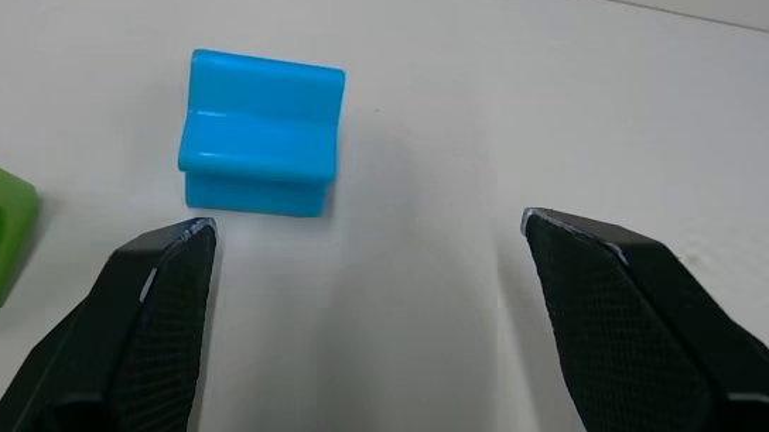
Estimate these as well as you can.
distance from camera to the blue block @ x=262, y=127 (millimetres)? It's about 114 millimetres away.
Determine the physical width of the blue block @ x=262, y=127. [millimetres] That'd be about 31 millimetres.
